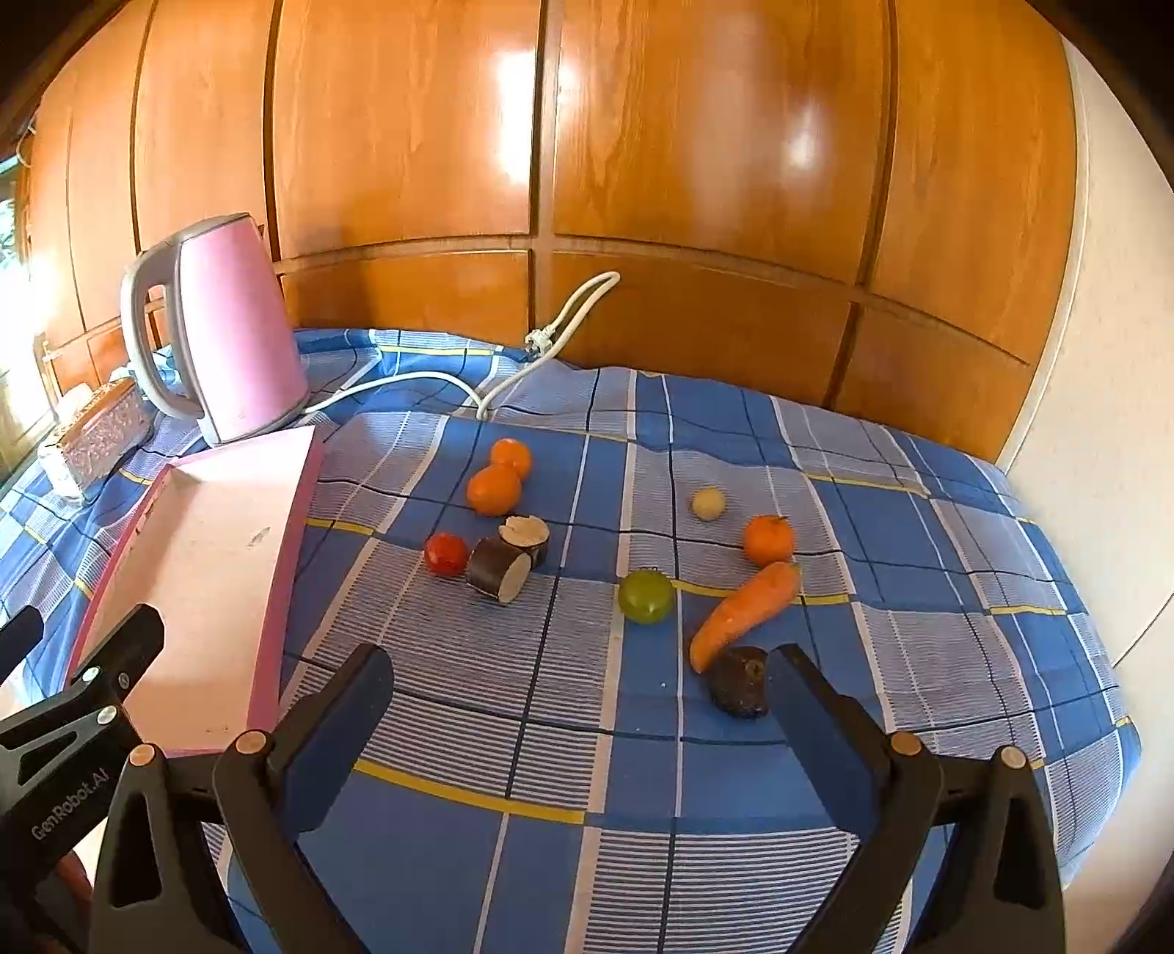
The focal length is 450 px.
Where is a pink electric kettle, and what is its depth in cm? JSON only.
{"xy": [238, 362], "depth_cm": 33.4}
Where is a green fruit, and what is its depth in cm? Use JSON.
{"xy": [646, 591], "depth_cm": 25.7}
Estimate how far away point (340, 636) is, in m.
0.235
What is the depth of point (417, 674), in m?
0.224
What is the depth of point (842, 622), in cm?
26.6
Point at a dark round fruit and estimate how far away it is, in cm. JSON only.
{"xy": [735, 677], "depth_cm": 21.7}
